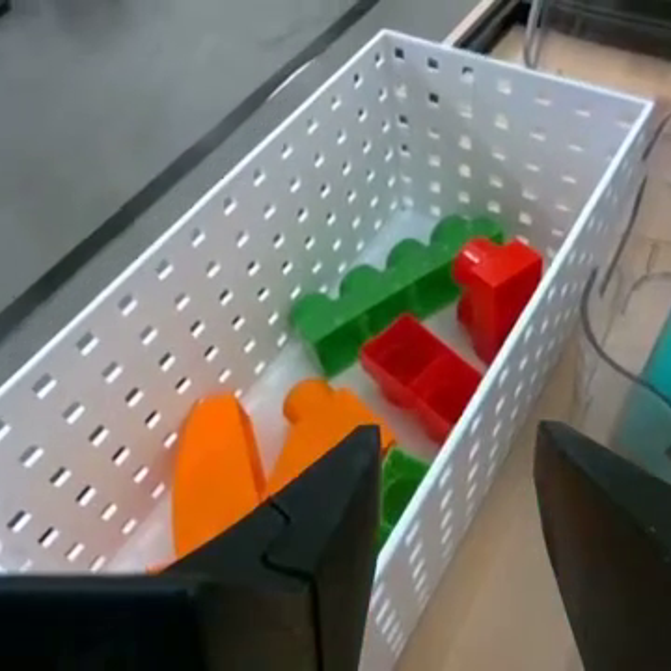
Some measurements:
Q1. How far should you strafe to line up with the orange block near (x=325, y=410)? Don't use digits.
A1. left: five centimetres

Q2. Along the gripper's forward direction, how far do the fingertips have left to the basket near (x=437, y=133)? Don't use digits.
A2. twenty-six centimetres

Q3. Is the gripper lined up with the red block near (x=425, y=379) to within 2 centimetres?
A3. no

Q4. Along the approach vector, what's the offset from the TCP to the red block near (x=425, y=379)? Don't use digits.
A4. sixteen centimetres

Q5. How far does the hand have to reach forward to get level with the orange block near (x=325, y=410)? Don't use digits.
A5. sixteen centimetres

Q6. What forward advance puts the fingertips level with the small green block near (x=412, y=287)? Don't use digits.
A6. twenty-two centimetres

